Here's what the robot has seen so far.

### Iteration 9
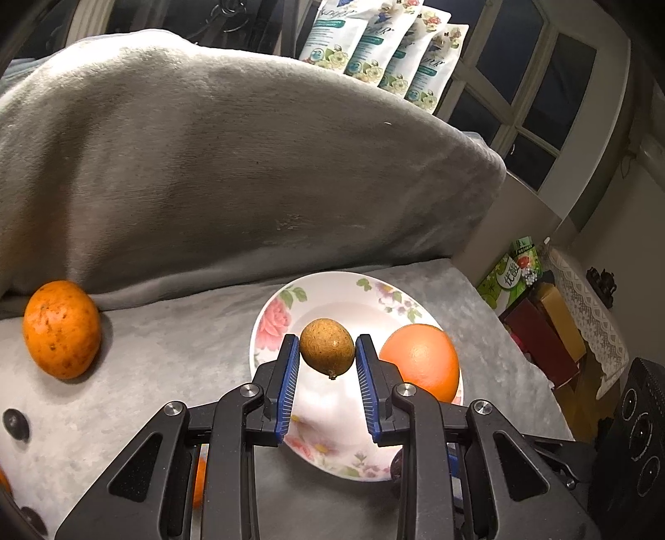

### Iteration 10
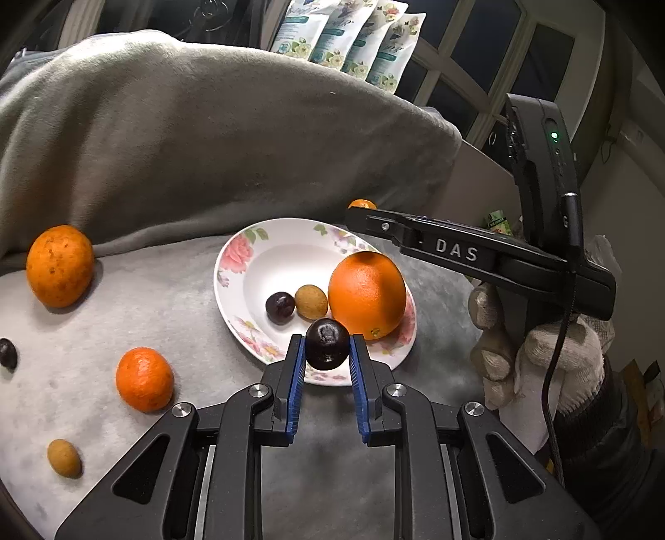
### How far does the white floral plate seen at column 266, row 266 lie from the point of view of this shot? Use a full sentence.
As far as I can tell, the white floral plate seen at column 266, row 266 is 9.1 in from the camera.

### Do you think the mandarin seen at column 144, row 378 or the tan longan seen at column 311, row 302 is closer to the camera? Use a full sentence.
In the depth comparison of the mandarin seen at column 144, row 378 and the tan longan seen at column 311, row 302, the closer one is the mandarin.

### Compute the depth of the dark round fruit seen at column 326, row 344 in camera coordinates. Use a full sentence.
Looking through the camera, the dark round fruit seen at column 326, row 344 is about 4.3 in away.

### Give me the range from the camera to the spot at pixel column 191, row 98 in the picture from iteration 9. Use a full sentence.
The camera's distance to the spot at pixel column 191, row 98 in the picture from iteration 9 comes out to 3.9 in.

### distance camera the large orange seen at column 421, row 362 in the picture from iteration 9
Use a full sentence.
The camera is separated from the large orange seen at column 421, row 362 in the picture from iteration 9 by 6.2 in.

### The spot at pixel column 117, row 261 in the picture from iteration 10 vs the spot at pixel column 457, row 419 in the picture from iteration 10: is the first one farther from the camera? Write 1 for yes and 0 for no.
1

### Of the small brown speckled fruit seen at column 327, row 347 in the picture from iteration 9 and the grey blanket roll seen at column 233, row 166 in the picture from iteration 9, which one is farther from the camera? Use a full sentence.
Comparing the small brown speckled fruit seen at column 327, row 347 in the picture from iteration 9 and the grey blanket roll seen at column 233, row 166 in the picture from iteration 9, the more distant object is the grey blanket roll.

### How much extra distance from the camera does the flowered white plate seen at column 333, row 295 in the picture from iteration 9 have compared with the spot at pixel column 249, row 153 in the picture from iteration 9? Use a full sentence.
The depth gap between the spot at pixel column 249, row 153 in the picture from iteration 9 and the farther flowered white plate seen at column 333, row 295 in the picture from iteration 9 is 3.2 in.

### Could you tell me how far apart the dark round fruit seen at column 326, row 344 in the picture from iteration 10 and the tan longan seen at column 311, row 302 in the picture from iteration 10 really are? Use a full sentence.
The actual distance between the dark round fruit seen at column 326, row 344 in the picture from iteration 10 and the tan longan seen at column 311, row 302 in the picture from iteration 10 is close to 3.6 in.

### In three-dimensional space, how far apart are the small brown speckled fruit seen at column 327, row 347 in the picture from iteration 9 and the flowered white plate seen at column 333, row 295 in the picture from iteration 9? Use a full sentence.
The straight-line distance between the small brown speckled fruit seen at column 327, row 347 in the picture from iteration 9 and the flowered white plate seen at column 333, row 295 in the picture from iteration 9 is 4.6 in.

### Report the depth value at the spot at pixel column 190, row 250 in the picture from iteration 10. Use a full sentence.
From the lens, the spot at pixel column 190, row 250 in the picture from iteration 10 is about 8.9 in away.

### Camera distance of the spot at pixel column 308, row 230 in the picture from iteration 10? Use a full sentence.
The depth of the spot at pixel column 308, row 230 in the picture from iteration 10 is 10.5 in.

